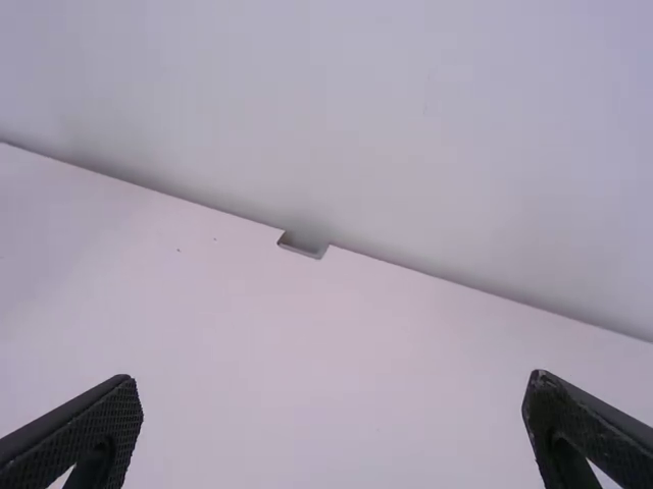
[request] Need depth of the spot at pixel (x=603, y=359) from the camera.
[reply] Relative to the camera, the spot at pixel (x=603, y=359) sits at a depth of 0.432m.
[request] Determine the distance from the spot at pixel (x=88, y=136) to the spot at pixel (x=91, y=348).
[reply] In the real scene, the spot at pixel (x=88, y=136) and the spot at pixel (x=91, y=348) are separated by 0.372m, point to point.
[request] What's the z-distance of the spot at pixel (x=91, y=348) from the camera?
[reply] As far as I can tell, the spot at pixel (x=91, y=348) is 0.413m from the camera.
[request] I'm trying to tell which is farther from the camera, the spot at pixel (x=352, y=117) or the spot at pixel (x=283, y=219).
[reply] Of the spot at pixel (x=352, y=117) and the spot at pixel (x=283, y=219), the one farther from the camera is the spot at pixel (x=283, y=219).
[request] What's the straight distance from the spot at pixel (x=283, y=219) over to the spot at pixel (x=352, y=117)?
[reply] Measured point to point, the spot at pixel (x=283, y=219) and the spot at pixel (x=352, y=117) are 0.195m apart.
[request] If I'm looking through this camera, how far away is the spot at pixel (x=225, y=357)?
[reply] The depth at the spot at pixel (x=225, y=357) is 0.415m.
